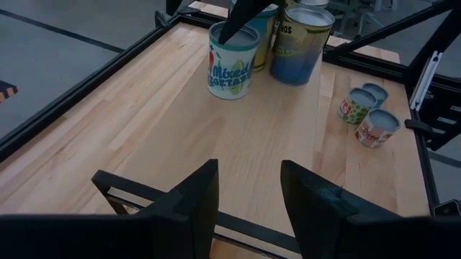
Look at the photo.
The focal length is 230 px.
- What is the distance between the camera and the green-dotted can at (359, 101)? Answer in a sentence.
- It's roughly 50.7 centimetres from the lens.
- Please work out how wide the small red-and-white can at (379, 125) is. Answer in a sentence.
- I'd say 8.3 centimetres.
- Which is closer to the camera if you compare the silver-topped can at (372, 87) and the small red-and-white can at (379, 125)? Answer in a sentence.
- The small red-and-white can is the nearer one.
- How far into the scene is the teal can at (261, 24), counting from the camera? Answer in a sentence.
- That's 31.9 centimetres.
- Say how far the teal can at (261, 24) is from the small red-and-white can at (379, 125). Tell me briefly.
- Around 32.7 centimetres.
